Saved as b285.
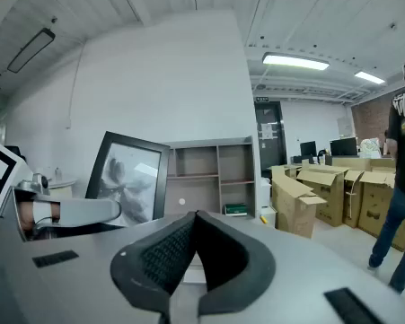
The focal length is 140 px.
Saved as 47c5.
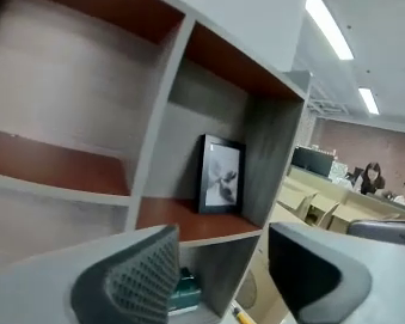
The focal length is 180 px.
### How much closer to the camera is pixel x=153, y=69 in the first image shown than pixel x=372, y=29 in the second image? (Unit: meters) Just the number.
0.171

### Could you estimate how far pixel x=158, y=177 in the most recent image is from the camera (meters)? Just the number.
0.340

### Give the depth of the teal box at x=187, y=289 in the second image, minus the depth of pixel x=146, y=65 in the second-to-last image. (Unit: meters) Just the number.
-0.648

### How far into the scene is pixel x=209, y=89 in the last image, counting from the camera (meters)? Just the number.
0.329

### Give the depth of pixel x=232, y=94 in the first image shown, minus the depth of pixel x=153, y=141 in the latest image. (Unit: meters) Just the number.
0.852

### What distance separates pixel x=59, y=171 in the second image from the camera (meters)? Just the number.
0.187

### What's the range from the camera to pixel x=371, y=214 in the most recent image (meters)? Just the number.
1.342

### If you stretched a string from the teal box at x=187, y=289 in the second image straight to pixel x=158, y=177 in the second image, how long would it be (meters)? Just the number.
0.277

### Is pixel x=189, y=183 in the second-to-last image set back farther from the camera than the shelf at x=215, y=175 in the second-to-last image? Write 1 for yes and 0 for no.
1

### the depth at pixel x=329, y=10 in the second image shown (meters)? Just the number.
0.976

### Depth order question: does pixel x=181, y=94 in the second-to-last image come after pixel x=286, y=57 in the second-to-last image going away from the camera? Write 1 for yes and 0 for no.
0

